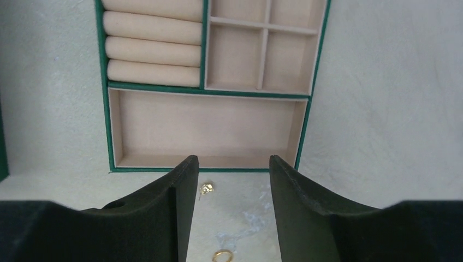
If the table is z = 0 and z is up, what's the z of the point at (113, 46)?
2.0 cm.

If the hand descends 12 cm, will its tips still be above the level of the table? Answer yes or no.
No.

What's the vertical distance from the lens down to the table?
19.6 cm.

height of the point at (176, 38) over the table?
2.0 cm.

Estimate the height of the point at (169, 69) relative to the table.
1.9 cm.

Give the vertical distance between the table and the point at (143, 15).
1.8 cm.

